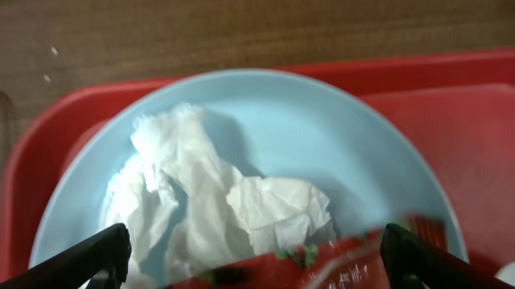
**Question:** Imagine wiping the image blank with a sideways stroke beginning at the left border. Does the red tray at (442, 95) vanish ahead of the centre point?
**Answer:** no

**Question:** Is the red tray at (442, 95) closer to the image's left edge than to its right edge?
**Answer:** no

